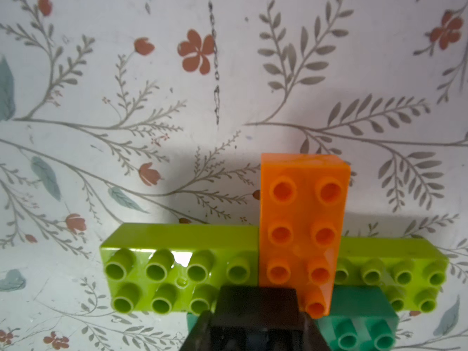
How far is the black square brick near column 255, row 304 from my fingertips, in metres? Roughly 0.012 m.
